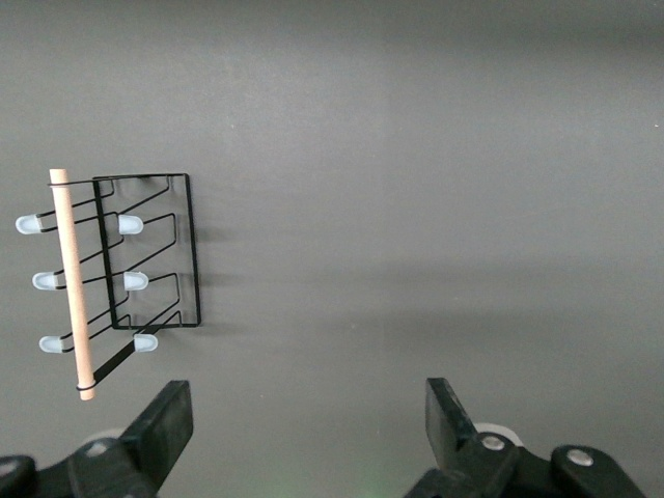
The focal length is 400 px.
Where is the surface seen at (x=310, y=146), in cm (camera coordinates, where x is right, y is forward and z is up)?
(-3.4, 55.2, 14.6)

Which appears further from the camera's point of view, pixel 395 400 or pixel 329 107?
pixel 395 400

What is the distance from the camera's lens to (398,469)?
2.140ft

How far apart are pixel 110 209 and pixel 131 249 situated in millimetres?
64

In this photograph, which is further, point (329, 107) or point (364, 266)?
point (364, 266)

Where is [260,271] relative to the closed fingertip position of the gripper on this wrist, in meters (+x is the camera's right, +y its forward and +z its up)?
(-0.098, 0.423, 0.036)

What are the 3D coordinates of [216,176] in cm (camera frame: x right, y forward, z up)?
(-16.6, 56.1, 10.7)

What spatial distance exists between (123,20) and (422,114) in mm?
413

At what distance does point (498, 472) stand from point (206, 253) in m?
0.54

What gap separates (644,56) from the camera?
525 millimetres

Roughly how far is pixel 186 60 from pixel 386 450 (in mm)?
650

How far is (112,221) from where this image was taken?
57.5cm

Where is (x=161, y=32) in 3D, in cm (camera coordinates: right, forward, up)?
(-22.9, 52.4, 29.1)

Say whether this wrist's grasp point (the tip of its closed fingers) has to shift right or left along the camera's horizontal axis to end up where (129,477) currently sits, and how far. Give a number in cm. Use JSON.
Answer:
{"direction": "left", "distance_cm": 3.5}

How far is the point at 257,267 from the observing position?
0.59 metres

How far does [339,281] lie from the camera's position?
59.0 centimetres

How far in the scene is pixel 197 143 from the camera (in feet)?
1.81

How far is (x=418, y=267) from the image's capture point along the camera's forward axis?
0.58 metres

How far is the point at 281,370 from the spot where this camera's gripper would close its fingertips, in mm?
476

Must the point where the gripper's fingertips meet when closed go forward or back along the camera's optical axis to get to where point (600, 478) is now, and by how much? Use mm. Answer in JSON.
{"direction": "back", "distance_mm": 75}

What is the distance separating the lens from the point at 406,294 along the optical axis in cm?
59.3

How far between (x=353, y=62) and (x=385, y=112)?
7.7cm

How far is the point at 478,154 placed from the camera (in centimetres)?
55.2

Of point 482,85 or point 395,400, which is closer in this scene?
point 482,85

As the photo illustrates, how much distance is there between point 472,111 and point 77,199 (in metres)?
0.57
